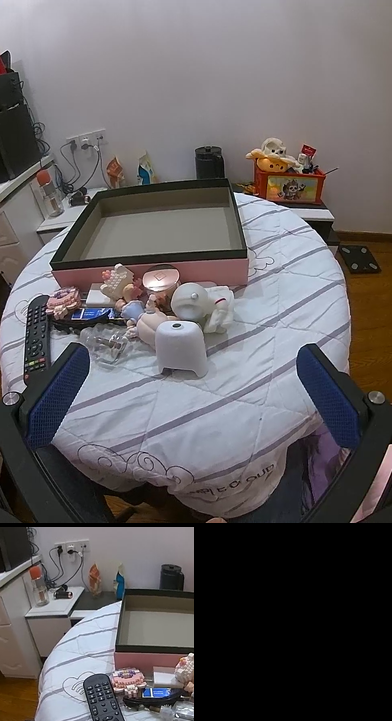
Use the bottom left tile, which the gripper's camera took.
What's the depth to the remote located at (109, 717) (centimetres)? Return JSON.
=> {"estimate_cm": 24.2}
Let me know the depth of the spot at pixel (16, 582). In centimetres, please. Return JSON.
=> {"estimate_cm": 109.0}
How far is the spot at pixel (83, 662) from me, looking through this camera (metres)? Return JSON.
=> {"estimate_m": 0.359}
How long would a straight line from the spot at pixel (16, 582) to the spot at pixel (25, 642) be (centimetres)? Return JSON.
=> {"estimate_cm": 38.7}
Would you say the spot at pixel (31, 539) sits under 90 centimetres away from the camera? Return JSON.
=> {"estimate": false}
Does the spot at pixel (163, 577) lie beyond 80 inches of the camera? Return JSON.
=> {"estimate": false}
